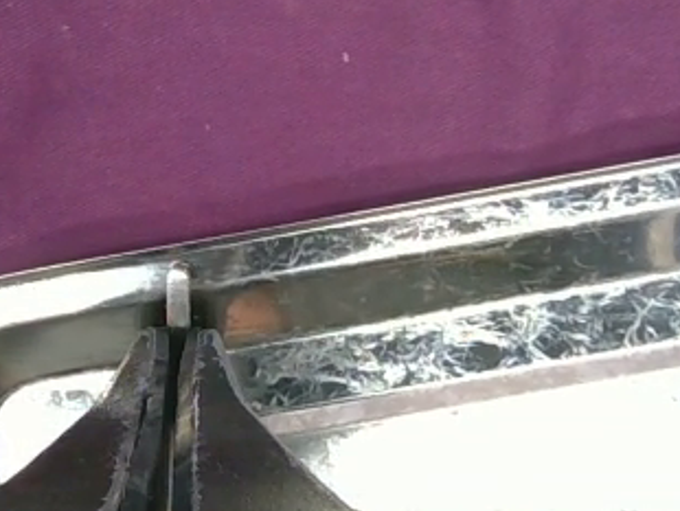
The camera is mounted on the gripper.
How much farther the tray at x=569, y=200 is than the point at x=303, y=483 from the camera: 0.062 m.
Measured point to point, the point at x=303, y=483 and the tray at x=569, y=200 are 0.081 m apart.
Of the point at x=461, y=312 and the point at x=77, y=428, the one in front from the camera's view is the point at x=77, y=428.
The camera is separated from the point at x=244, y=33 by 0.139 m.
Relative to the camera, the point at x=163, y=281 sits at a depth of 0.145 m.
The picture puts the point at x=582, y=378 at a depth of 0.156 m.
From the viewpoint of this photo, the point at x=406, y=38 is 0.142 m away.
